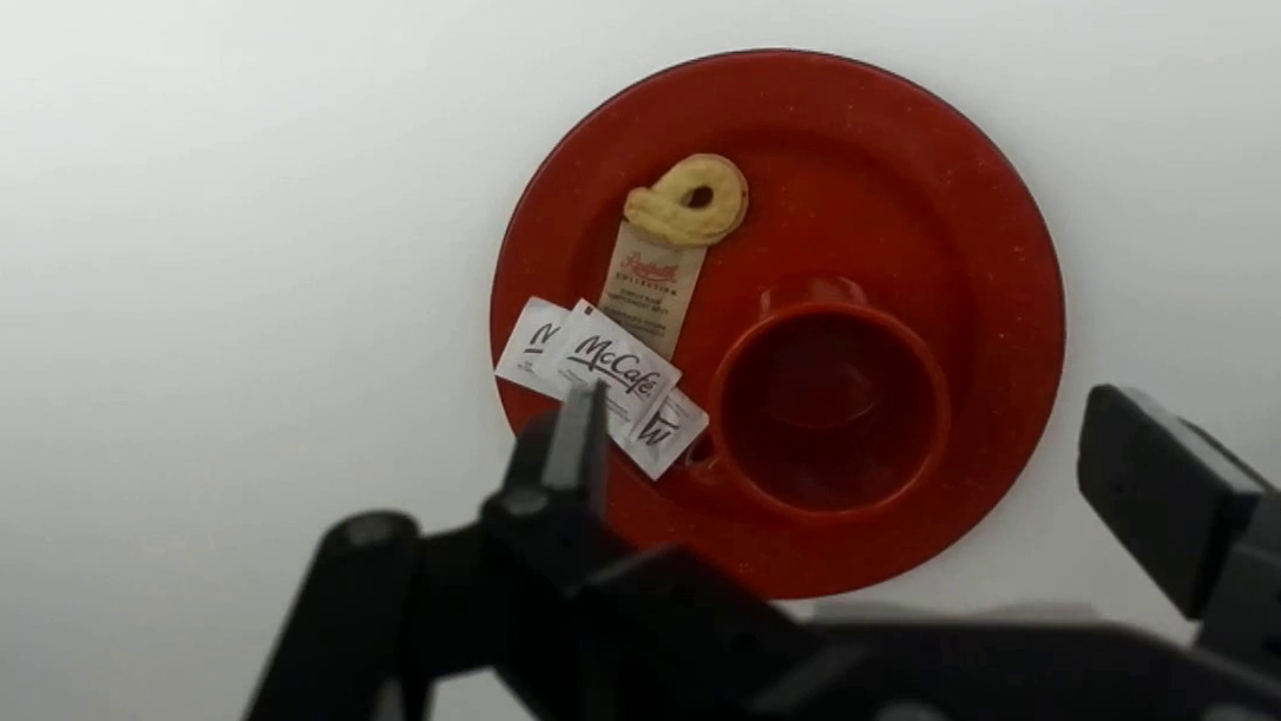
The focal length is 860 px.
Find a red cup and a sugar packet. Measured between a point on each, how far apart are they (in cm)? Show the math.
Red cup: pixel (830, 387), depth ≈ 42.0 cm
Sugar packet: pixel (542, 316), depth ≈ 40.9 cm
Gap across the image ≈ 14.3 cm
Depth gap = 42.0 − 40.9 = 1.1 cm
Distance = √(gap across the image² + depth gap²) = √(14.3² + 1.1²) = 14.3 cm
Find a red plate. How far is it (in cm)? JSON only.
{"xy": [893, 207], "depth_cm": 39.1}
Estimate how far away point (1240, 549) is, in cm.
10.4
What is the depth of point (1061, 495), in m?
0.427
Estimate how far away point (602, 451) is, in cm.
14.2
